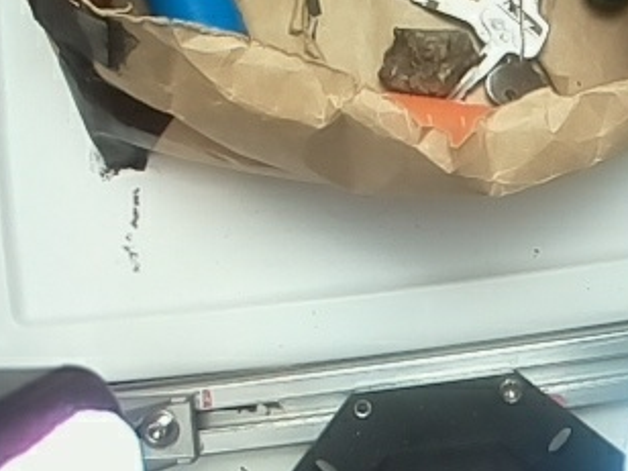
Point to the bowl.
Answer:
[255,109]

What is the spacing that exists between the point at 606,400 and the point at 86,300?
230mm

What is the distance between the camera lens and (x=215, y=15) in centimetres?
27.7

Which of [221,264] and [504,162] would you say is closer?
[504,162]

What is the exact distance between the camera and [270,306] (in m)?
0.296

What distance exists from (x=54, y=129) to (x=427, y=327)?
0.615 ft

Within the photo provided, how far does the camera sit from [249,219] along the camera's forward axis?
297 mm

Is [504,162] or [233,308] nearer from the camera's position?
[504,162]

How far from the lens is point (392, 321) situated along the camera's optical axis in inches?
11.49

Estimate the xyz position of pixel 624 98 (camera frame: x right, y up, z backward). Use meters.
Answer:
(0.090, 0.039, -0.187)

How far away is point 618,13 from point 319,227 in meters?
0.162

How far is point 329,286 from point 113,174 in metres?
0.108

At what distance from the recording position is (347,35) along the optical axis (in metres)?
0.292

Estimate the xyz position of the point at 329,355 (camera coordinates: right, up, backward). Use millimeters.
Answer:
(6, -52, -295)

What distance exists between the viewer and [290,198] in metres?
0.295

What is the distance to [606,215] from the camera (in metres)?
0.283

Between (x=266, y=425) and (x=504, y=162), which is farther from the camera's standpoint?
(x=266, y=425)

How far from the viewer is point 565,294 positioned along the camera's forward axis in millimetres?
285
